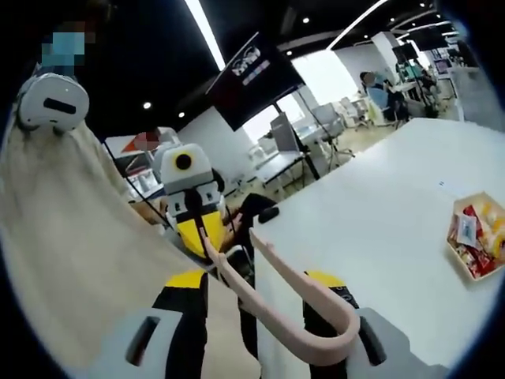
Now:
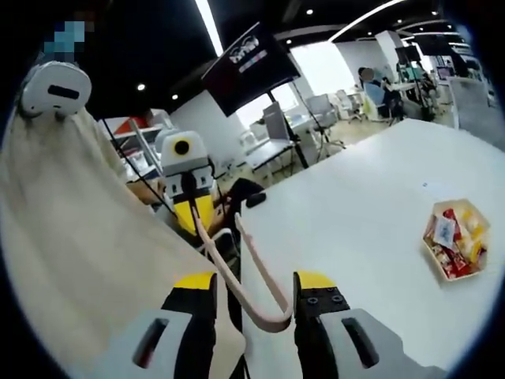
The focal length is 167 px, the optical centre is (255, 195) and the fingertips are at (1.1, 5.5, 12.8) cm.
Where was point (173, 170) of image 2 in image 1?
[176, 187]
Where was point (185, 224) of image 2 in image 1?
[191, 245]
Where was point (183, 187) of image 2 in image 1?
[187, 205]
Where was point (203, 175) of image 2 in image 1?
[208, 191]
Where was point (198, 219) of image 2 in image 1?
[206, 237]
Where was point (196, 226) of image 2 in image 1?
[204, 245]
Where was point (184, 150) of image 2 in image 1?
[186, 165]
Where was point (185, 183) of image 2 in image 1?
[189, 200]
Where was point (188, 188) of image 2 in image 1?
[192, 205]
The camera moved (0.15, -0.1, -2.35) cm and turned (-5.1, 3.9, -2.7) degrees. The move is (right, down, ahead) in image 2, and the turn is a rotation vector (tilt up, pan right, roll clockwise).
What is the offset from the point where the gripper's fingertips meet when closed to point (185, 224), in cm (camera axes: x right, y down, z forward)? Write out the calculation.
Match in image 1: (191, 245)
Lens distortion: small
Without the rotation = (191, 245) rotated by (5.1, -3.9, 2.7) degrees = (177, 227)
Parallax in x = 177 - 185 = -8 px, too small to triangulate
Estimated depth: about 17.4 cm
Right of the camera: about -8.0 cm
Down from the camera: about 3.3 cm
From the fingertips = (right, down, depth) - fingertips = (-8.0, 3.3, 17.4) - (1.1, 5.5, 12.8) = (-9.1, -2.2, 4.6) cm
Would the fingertips close on that exact spot? no
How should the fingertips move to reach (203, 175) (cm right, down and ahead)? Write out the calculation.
Match in image 1: (208, 191)
Lens distortion: small
Without the rotation = (208, 191) rotated by (5.1, -3.9, 2.7) degrees = (196, 173)
Parallax in x = 196 - 203 = -7 px, too small to triangulate
Estimated depth: about 24.3 cm
Right of the camera: about -8.0 cm
Down from the camera: about -3.0 cm
From the fingertips = (right, down, depth) - fingertips = (-8.0, -3.0, 24.3) - (1.1, 5.5, 12.8) = (-9.1, -8.5, 11.5) cm
Would the fingertips close on that exact spot? no
